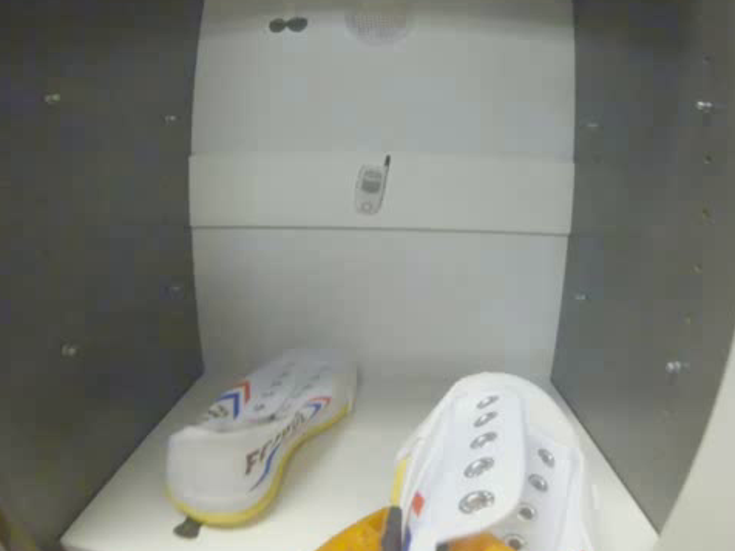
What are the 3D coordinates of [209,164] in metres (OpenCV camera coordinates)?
(-0.146, -0.117, 0.438)

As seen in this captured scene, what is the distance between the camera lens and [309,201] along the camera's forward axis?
0.44 meters

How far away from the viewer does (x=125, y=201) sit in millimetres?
334

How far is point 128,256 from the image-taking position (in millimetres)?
343

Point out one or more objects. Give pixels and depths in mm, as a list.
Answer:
- white back panel (383, 87): 417 mm
- shoe cabinet (67, 195): 261 mm
- white bottom shelf (345, 496): 284 mm

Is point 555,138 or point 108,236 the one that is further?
point 555,138

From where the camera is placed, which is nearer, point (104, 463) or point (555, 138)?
point (104, 463)

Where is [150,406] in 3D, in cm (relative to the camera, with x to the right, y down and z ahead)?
(-17.5, 11.5, 36.4)

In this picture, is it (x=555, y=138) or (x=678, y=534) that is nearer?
(x=678, y=534)

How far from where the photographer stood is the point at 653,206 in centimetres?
26.4

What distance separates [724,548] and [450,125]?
15.96 inches

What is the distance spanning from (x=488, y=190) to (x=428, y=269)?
0.10 metres

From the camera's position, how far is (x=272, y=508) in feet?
0.87

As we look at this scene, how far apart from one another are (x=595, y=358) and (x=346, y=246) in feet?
0.78

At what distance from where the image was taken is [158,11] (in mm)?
327

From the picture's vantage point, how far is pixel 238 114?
1.403 ft

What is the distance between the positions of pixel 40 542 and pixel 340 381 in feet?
0.87

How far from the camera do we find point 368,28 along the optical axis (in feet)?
1.33
